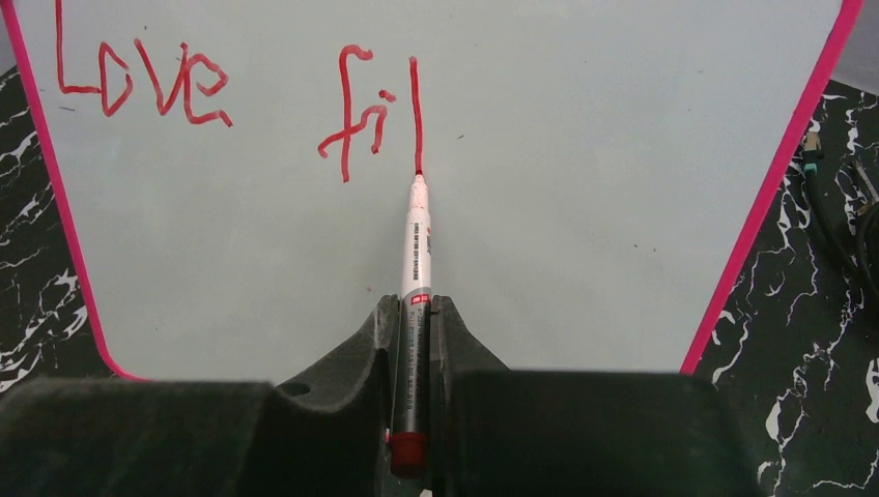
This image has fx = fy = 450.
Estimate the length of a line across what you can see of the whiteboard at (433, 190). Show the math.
Physical size ≈ 34.5 cm
Endpoints: (56, 190), (758, 190)
Size in the image = 758 - 56 = 702 px
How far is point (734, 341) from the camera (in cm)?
33.1
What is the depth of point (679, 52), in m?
0.167
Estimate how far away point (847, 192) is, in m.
0.388
